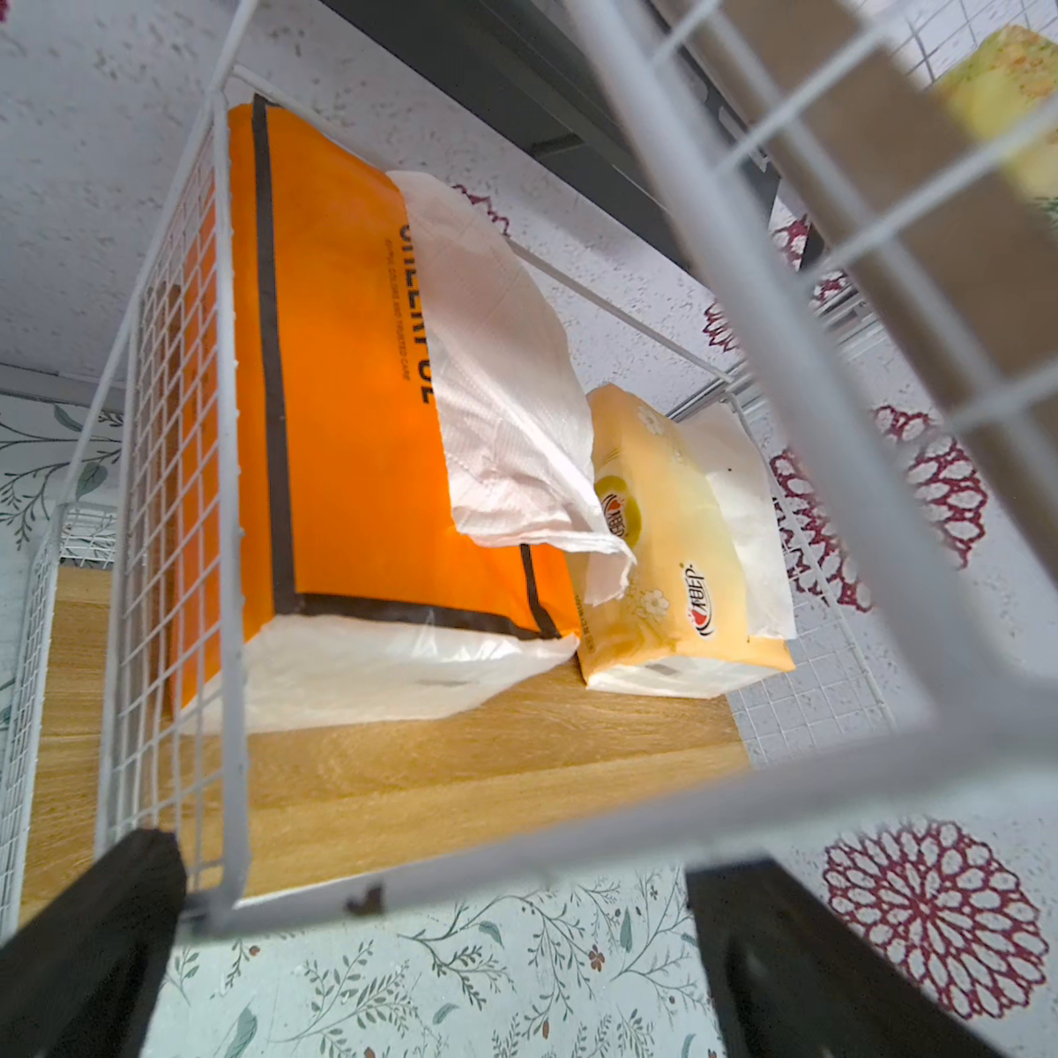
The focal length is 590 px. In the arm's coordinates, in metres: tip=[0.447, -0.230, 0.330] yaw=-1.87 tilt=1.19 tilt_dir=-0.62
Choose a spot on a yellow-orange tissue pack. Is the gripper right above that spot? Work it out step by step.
Yellow-orange tissue pack: at (695, 633)
Where the gripper would land: (251, 895)
Error right in the image ≈ 0.138 m
Error up in the image ≈ 0.085 m
Image right, in the arm's axes = (cos(yaw), sin(yaw)) = (cos(-1.87), sin(-1.87)) = (-0.295, -0.956)
Image up, in the arm's axes = (-sin(yaw), cos(yaw)) = (0.956, -0.295)
Move = error right * image right + error up * image up = 0.138 * (-0.295, -0.956) + 0.085 * (0.956, -0.295) = (0.041, -0.157) m
Goal = tip + move = (0.447, -0.230) + (0.041, -0.157) = (0.488, -0.387) m
Length of the move = sqrt(0.041^2 + (-0.157)^2) = 0.162 m
Lined up (within 0.02 m)? 0.162 >= 0.02, so no
